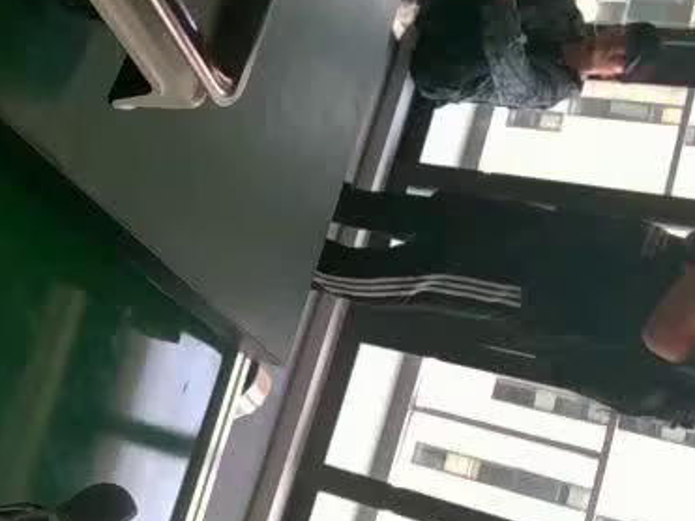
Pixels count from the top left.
(1) Checking: how far is the surface at x=124, y=267 from the surface at x=154, y=518? I need it in inches. Round it.
Solution: 9 inches.
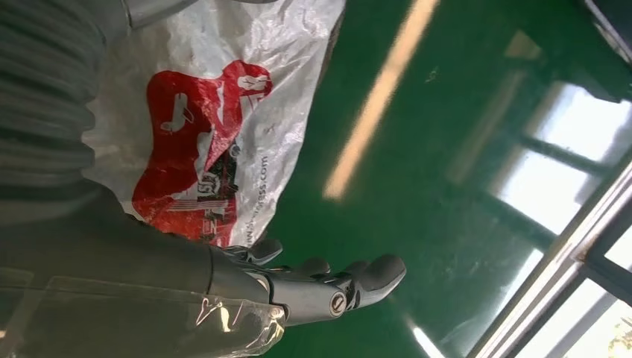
(2) Checking: how far is the surface at x=343, y=253 from the surface at x=425, y=212? I need it in inches. Round it.
Solution: 4 inches.
